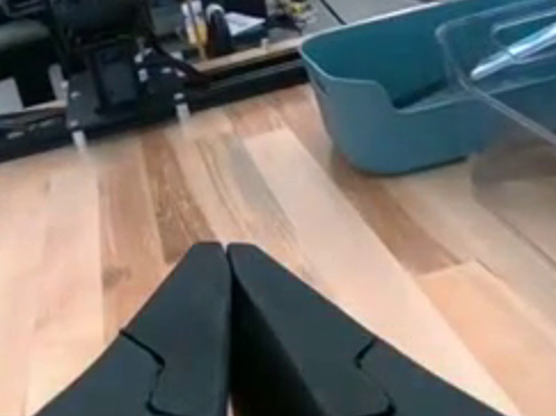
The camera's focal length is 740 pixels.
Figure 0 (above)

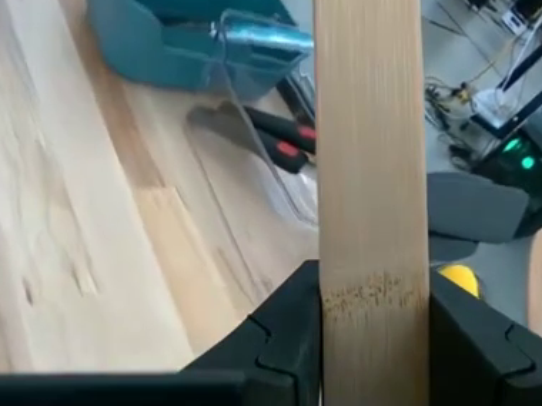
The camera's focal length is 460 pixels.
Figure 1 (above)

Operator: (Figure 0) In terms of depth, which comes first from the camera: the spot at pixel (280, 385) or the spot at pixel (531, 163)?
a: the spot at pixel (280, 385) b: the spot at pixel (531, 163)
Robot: a
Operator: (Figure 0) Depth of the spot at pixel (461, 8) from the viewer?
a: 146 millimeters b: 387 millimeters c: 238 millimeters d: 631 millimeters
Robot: d
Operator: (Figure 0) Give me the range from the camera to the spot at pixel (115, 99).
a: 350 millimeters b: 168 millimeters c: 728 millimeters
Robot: c
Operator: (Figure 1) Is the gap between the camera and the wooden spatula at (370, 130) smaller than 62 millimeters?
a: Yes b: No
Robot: b
